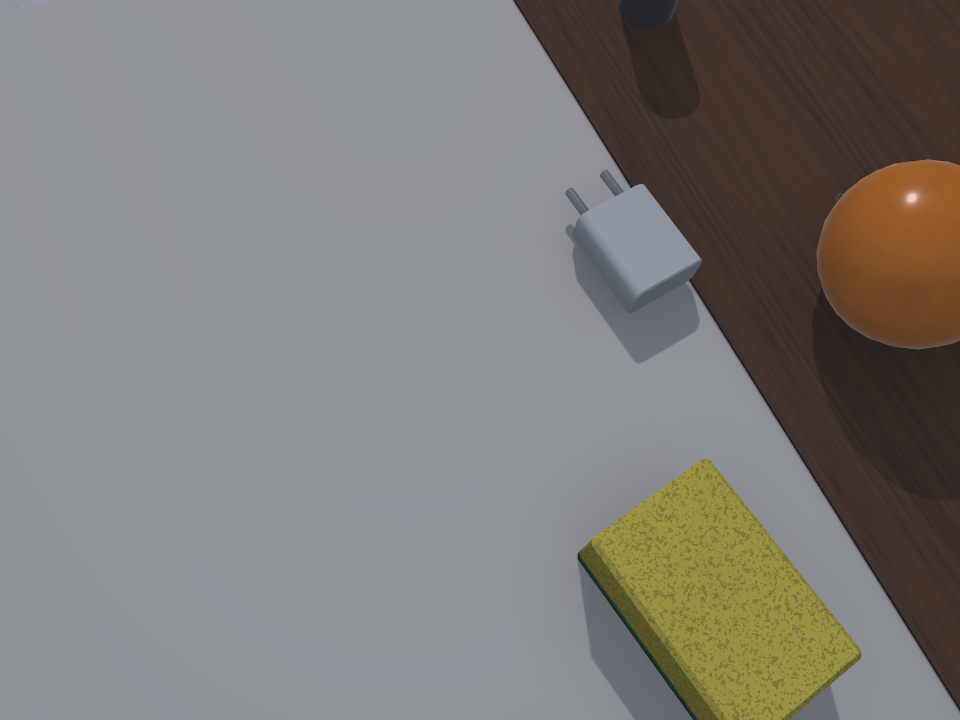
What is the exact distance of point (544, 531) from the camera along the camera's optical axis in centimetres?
35.6

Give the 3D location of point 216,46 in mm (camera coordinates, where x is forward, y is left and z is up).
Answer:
(431, 127, 151)

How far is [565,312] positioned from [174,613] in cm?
19.9

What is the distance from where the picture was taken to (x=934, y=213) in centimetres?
33.6

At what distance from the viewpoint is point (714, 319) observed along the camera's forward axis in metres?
0.394

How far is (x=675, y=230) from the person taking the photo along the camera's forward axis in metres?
0.384

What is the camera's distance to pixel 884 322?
35.3 cm

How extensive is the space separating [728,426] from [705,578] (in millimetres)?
81

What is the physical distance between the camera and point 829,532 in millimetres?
363

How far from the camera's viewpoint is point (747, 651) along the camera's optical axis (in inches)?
12.22

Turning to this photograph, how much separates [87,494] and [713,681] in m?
0.245

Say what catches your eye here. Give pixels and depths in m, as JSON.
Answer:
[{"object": "sponge", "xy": [717, 603], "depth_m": 0.316}]

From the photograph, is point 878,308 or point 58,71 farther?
point 58,71

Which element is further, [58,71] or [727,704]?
[58,71]

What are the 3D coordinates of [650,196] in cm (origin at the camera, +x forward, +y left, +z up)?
(39.0, -7.4, 7.1)

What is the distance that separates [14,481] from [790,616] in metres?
0.297

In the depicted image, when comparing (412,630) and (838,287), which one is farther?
(838,287)

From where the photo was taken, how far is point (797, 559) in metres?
0.358
